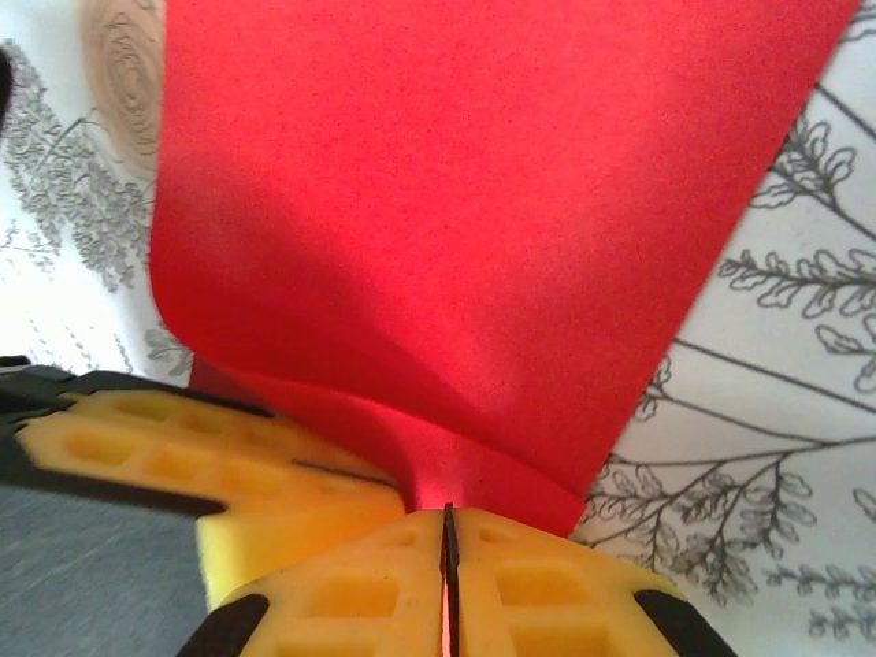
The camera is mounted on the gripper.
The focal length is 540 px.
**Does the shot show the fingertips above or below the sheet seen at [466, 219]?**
The fingertips appear below the sheet seen at [466, 219] in the shot.

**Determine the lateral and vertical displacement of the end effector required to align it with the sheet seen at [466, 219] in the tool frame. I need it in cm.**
Move the gripper 0.2 cm right and 5.3 cm up.

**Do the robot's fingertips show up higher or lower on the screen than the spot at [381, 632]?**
In the picture, the robot's fingertips appear higher than the spot at [381, 632].

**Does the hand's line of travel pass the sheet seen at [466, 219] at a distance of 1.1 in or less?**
No

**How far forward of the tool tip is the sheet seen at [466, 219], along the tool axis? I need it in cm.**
Around 0.7 cm forward.

